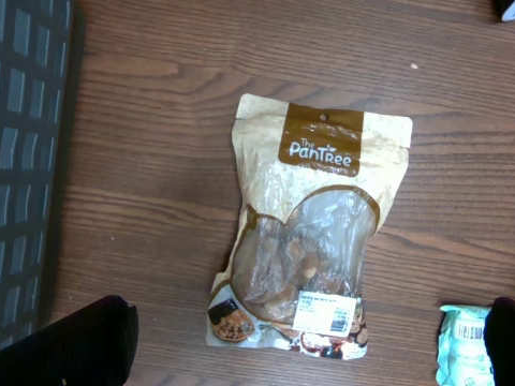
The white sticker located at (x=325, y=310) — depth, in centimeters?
About 29.5 centimeters.
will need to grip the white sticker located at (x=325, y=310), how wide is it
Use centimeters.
Close to 4.9 centimeters.
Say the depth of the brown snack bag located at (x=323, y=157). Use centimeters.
It's about 29.7 centimeters away.
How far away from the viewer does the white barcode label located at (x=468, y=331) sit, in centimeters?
Roughly 31.6 centimeters.
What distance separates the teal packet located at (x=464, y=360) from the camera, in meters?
Around 0.314 meters.
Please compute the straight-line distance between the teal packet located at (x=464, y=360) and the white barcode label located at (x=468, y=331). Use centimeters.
I get 2.6 centimeters.
